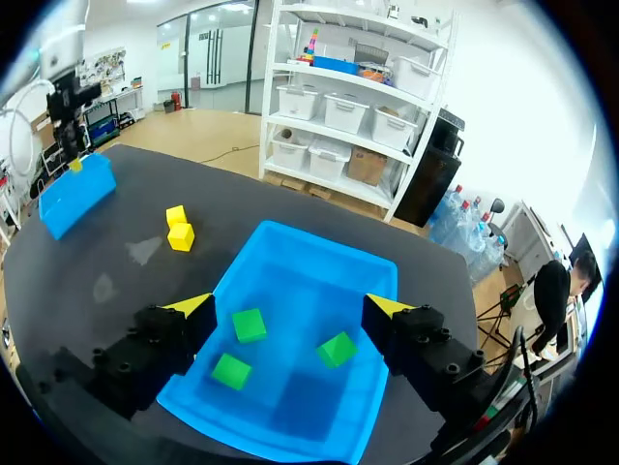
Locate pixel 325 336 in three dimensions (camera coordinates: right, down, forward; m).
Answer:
(0.034, 0.131, 0.216)

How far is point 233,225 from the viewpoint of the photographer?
326 mm

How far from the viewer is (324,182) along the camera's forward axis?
149.8 centimetres

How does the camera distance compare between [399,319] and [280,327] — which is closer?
[399,319]

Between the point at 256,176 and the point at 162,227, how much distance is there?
57.20 inches

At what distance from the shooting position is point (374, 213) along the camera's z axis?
154.0cm

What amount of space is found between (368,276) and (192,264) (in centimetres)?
23.9

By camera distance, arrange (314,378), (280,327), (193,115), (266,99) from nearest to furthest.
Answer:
(314,378) → (280,327) → (266,99) → (193,115)

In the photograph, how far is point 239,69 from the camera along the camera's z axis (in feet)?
7.85

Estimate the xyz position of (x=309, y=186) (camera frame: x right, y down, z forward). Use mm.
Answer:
(104, -318, 1629)

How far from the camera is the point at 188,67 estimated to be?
237.2cm

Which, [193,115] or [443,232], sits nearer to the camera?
[443,232]

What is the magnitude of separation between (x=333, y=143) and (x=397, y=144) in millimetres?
492

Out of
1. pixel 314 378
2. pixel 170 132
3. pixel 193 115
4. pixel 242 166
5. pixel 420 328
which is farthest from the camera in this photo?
pixel 193 115

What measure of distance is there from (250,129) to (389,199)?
1941 millimetres

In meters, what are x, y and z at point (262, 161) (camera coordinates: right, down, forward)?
(-0.275, -0.517, 1.569)

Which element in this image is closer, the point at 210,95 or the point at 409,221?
the point at 409,221

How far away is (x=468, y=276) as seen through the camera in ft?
1.02

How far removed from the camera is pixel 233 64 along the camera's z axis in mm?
2343

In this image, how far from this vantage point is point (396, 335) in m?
0.07

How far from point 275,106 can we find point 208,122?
100.9 centimetres

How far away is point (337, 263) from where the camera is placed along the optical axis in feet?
0.79

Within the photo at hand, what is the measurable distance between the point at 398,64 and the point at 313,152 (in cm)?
86.9
